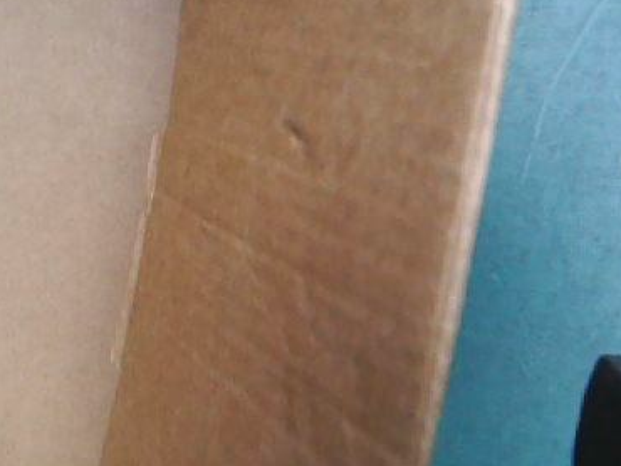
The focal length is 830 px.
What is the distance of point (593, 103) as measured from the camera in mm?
217

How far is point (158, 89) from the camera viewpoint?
0.226 m

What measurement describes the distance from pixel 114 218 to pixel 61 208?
0.053 ft

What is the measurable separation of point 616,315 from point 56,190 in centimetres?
15.5

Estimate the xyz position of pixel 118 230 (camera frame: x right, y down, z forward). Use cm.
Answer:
(-5.4, -0.1, 23.2)

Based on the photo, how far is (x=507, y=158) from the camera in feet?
0.724

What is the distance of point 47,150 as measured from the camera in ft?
0.760

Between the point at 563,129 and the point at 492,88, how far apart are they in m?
0.115

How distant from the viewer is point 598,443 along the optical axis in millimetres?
120

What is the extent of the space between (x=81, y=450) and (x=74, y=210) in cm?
7.0

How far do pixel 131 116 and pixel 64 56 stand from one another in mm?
26

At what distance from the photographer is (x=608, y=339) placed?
0.734ft

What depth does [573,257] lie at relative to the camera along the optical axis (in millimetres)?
222

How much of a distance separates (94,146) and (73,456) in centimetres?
9.1

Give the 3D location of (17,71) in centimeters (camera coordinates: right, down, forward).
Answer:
(-8.3, -4.6, 23.0)

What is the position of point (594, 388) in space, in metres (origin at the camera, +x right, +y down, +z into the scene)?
(0.040, 0.022, 0.121)

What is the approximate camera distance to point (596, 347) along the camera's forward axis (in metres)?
0.224

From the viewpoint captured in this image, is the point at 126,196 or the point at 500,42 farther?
the point at 126,196

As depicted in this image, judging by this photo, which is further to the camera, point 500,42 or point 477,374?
point 477,374

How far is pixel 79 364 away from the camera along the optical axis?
239 millimetres
